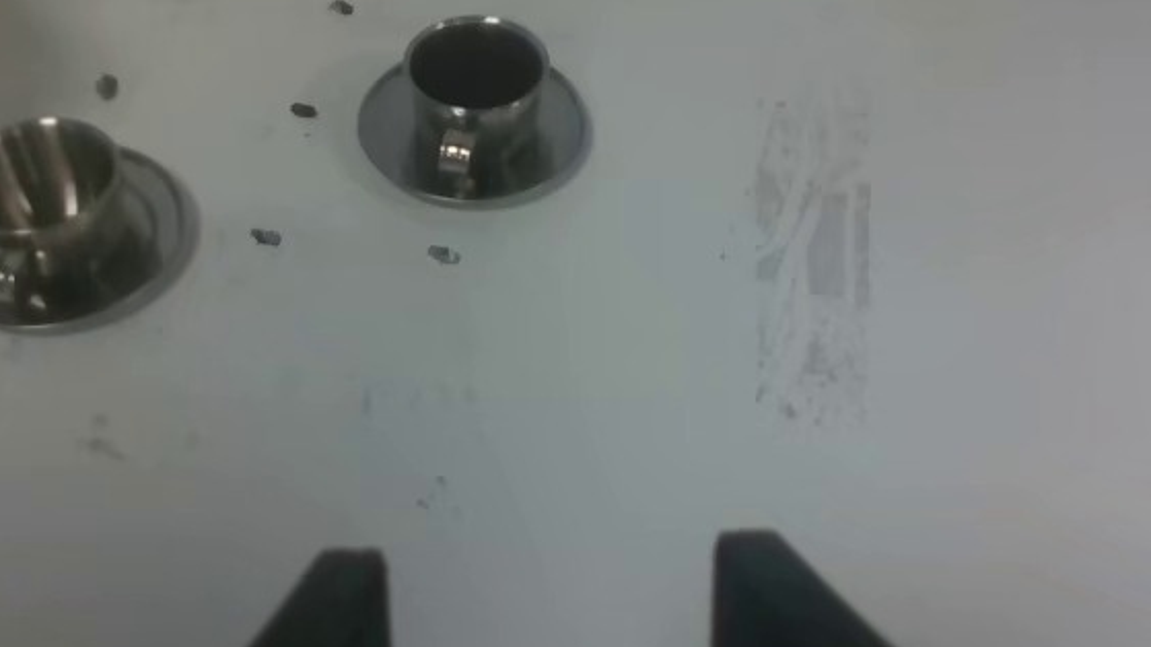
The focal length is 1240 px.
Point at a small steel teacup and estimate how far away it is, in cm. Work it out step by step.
Pixel: (36, 186)
Endpoints: (20, 125), (75, 295)
Size in the image = √((75 - 20)² + (295 - 125)²) = 179 px
Actual size ≈ 6.8 cm
Depth = focal length · actual size / size in the image = 1240 · 6.8 / 179 = 47.1 cm
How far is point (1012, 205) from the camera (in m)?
0.50
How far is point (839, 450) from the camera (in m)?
0.42
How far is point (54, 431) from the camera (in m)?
0.43
